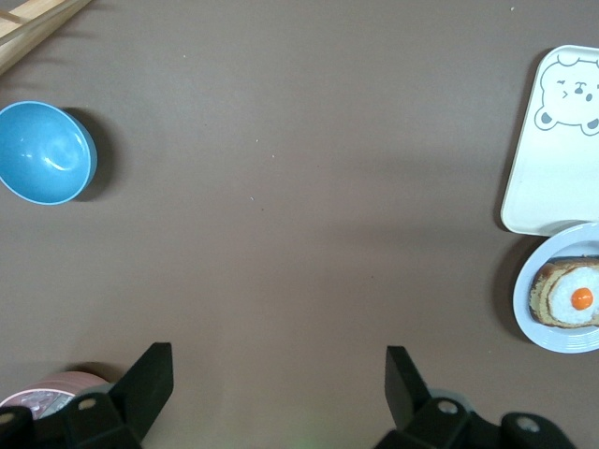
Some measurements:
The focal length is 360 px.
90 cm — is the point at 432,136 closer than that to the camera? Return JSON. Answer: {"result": true}
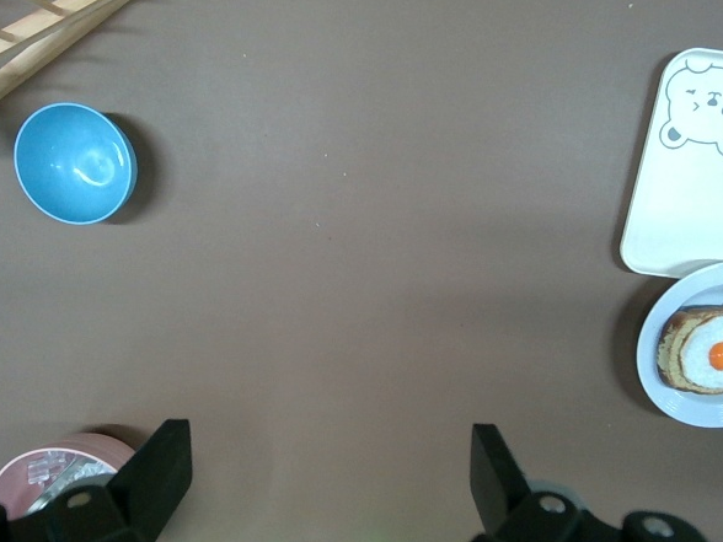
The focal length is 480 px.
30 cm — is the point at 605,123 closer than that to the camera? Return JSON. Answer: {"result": false}
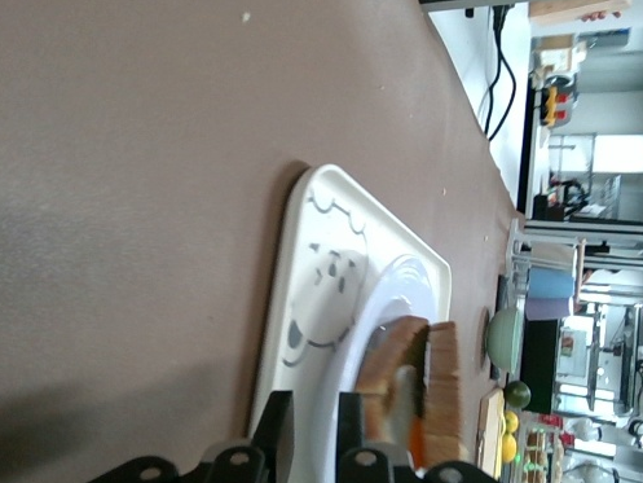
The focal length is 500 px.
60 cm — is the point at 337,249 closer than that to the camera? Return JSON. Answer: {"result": true}
